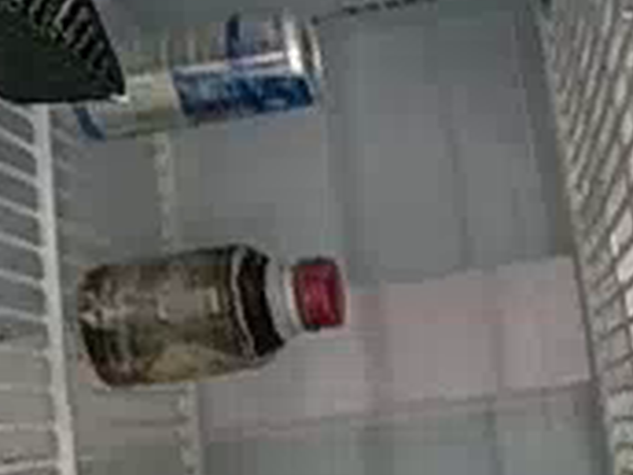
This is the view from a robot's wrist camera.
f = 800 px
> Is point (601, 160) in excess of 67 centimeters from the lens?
no
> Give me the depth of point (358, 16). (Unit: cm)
57.2 centimeters
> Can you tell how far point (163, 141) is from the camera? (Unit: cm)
60.0 centimeters
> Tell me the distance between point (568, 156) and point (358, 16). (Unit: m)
0.175 meters
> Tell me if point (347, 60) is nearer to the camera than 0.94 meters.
yes
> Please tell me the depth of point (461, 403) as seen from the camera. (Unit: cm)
52.1 centimeters
